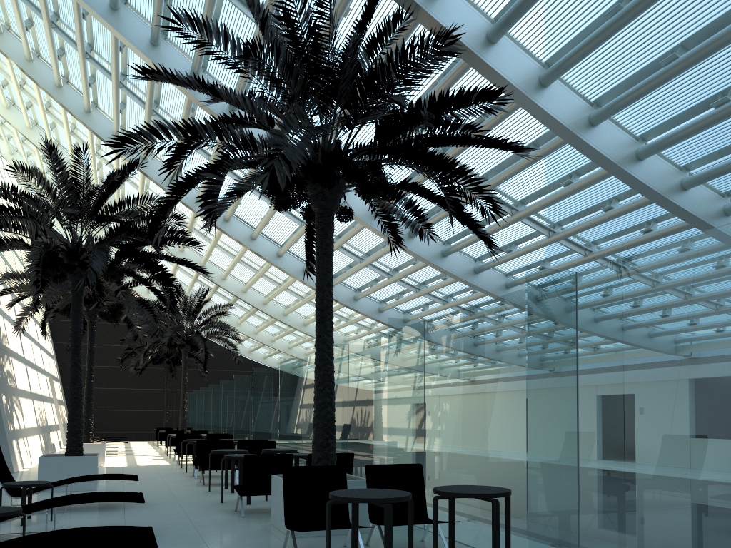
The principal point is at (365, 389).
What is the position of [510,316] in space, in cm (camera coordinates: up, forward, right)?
(73, 618, 144)

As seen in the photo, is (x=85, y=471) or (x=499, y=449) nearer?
(x=499, y=449)

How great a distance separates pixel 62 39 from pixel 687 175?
15216 millimetres

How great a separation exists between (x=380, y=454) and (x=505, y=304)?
11.9 ft

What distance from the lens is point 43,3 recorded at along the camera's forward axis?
1406 centimetres

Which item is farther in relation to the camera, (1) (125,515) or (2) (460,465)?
(1) (125,515)

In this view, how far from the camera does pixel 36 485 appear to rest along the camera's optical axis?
8005 millimetres

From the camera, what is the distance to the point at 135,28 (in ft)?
41.4

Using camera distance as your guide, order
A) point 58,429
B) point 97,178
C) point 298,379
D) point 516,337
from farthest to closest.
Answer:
point 58,429
point 97,178
point 298,379
point 516,337

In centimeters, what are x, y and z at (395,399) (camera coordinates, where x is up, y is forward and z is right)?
(-13, 773, 37)

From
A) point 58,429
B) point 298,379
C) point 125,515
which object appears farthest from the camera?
point 58,429

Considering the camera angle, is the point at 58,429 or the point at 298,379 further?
the point at 58,429

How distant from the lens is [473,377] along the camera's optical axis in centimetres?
679

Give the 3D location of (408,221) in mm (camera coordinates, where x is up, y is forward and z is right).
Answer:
(2680, 9910, 688)

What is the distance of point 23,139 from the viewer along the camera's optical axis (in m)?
25.5

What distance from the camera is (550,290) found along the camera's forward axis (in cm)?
518

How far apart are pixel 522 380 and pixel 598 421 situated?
108 centimetres

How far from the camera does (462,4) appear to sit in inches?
327

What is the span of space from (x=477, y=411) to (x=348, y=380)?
13.6ft

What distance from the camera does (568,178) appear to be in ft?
36.0

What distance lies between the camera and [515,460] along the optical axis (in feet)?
19.8

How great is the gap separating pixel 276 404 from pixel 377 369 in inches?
257

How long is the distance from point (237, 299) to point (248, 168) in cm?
1918
